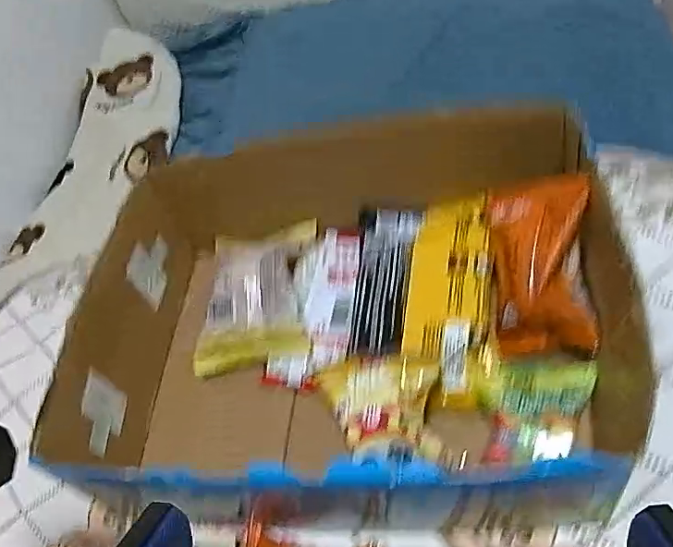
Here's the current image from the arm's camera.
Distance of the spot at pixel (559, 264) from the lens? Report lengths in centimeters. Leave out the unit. 32.9
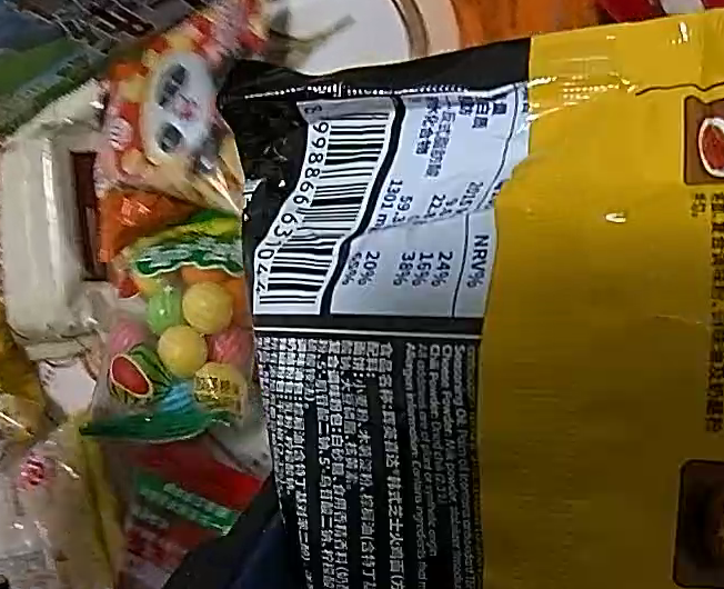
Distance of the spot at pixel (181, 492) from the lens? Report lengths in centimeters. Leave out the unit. 23.9
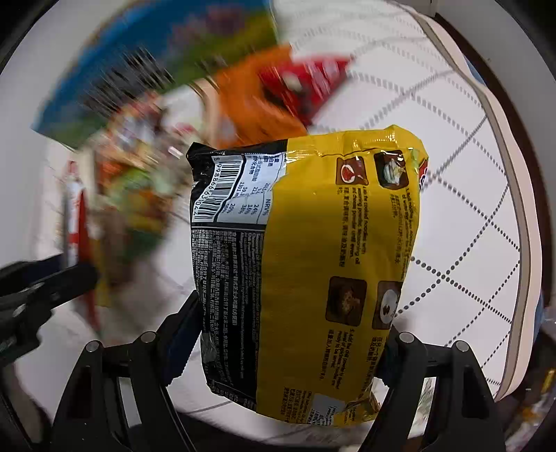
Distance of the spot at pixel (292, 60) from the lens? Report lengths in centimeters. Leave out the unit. 15.3
